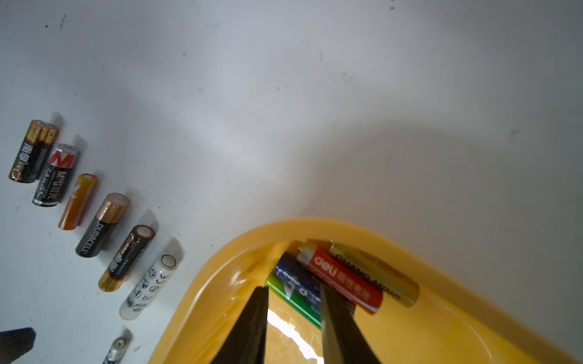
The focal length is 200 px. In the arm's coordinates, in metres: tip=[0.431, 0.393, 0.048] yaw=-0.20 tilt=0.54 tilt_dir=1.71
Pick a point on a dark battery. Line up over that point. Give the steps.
Dark battery: at (57, 171)
Where the gripper would land: (297, 282)
Offset right in the image ≈ -0.182 m
Offset up in the image ≈ 0.057 m
Image right, in the arm's axes = (cos(yaw), sin(yaw)) = (cos(-0.20), sin(-0.20)) = (0.980, -0.199)
Image up, in the arm's axes = (-sin(yaw), cos(yaw)) = (0.199, 0.980)
Move = offset right × image right + offset up × image up = -0.182 × (0.980, -0.199) + 0.057 × (0.199, 0.980) = (-0.167, 0.092) m
Target = tip + move = (0.431, 0.393) + (-0.167, 0.092) = (0.264, 0.485) m
Distance to move = √((-0.167)² + 0.092²) = 0.191 m
Lined up before moving (within 0.02 m)? 0.191 ≥ 0.02, so no
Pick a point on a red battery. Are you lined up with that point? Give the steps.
Red battery: at (337, 274)
Where the gripper would land: (297, 282)
Offset right in the image ≈ 0.021 m
Offset up in the image ≈ 0.005 m
Image right, in the arm's axes = (cos(yaw), sin(yaw)) = (cos(-0.20), sin(-0.20)) = (0.980, -0.199)
Image up, in the arm's axes = (-sin(yaw), cos(yaw)) = (0.199, 0.980)
Move = offset right × image right + offset up × image up = 0.021 × (0.980, -0.199) + 0.005 × (0.199, 0.980) = (0.022, 0.001) m
Target = tip + move = (0.431, 0.393) + (0.022, 0.001) = (0.453, 0.394) m
Distance to move = √(0.022² + 0.001²) = 0.022 m
Lined up (within 0.02 m)? 0.022 ≥ 0.02, so no
